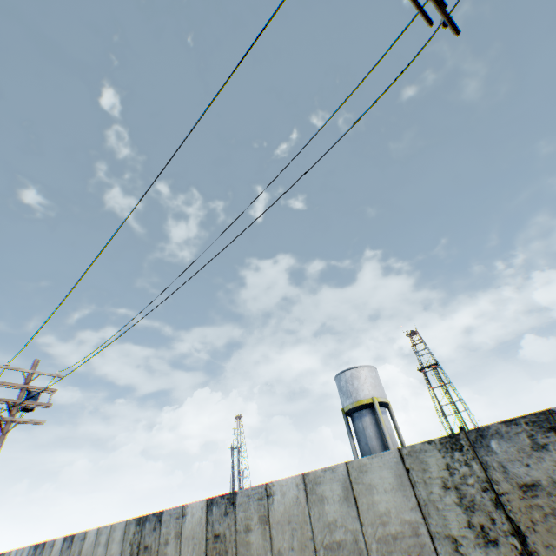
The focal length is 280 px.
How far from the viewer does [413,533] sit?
4.73 m

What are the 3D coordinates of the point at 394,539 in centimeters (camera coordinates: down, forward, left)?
(457, 487, -205)

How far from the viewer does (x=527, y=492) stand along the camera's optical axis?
13.3 feet

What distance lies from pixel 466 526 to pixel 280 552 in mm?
4004

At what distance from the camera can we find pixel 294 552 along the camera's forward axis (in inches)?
233

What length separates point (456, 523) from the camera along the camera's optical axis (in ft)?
14.5

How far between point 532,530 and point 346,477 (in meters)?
2.95

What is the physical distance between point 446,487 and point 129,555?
429 inches

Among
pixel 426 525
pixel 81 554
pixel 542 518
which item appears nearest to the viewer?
pixel 542 518

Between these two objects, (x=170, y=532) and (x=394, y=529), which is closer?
(x=394, y=529)

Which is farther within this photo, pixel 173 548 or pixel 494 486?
pixel 173 548

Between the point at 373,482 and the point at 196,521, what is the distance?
5830 millimetres

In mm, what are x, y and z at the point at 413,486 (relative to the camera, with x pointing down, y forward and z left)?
(3749, 4988, -2440)

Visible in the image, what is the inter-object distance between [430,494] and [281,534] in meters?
3.56

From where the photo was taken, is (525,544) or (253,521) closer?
(525,544)

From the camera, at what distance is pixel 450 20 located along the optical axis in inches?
168

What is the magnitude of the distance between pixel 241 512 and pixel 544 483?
21.3ft

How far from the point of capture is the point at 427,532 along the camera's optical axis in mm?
4613

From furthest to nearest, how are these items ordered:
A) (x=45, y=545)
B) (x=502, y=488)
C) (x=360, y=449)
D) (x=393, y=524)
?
(x=360, y=449) → (x=45, y=545) → (x=393, y=524) → (x=502, y=488)

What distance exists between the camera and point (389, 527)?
16.4 ft

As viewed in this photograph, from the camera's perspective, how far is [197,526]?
313 inches

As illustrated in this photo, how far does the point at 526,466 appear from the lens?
4176mm

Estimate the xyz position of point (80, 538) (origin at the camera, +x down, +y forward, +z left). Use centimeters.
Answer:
(1133, 1210, 860)
